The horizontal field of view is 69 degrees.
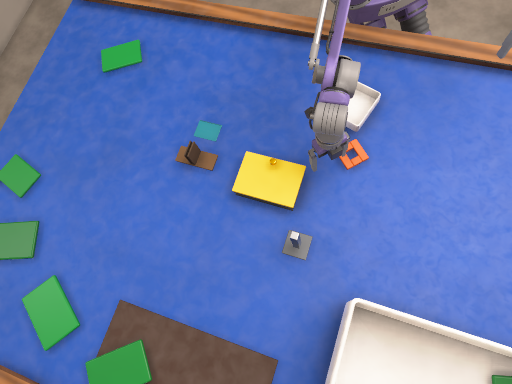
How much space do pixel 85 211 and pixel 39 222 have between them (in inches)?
6.14

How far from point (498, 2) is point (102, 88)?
2.083 metres

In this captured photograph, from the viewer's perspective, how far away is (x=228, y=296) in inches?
40.90

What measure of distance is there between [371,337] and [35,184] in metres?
1.138

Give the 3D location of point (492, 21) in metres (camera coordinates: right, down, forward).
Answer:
(1.257, -0.906, 1.997)

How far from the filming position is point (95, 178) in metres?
1.222

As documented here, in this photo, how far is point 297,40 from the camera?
126.4 centimetres

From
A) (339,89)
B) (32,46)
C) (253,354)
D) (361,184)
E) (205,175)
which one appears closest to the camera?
(339,89)

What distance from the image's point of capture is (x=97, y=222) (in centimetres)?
117.2

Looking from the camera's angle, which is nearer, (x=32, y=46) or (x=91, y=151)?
(x=91, y=151)

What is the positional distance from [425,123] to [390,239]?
1.201 feet

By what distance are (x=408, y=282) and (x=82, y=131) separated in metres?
1.129

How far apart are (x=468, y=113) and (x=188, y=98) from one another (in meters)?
0.865

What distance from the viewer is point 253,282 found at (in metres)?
1.040

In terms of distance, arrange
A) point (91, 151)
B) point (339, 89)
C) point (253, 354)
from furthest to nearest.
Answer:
1. point (91, 151)
2. point (253, 354)
3. point (339, 89)

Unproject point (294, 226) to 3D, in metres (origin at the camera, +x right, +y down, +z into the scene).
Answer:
(0.110, 0.098, 1.070)

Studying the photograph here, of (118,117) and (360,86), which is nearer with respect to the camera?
(360,86)

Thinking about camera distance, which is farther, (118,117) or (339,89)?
(118,117)

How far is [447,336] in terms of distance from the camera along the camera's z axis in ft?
2.999

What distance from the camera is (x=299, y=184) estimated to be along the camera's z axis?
1.064m

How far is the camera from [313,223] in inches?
41.91

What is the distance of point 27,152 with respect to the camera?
1.296 metres

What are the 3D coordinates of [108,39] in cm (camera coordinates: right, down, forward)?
(-54.9, -56.7, 139.7)
